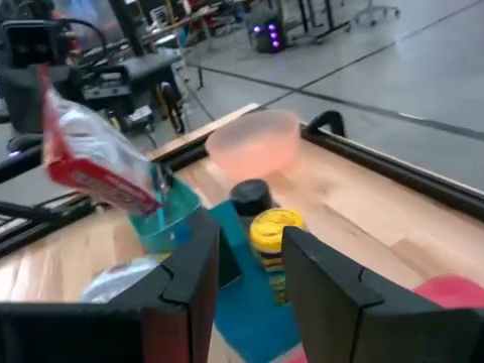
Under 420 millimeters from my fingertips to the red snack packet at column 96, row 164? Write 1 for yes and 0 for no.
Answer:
1
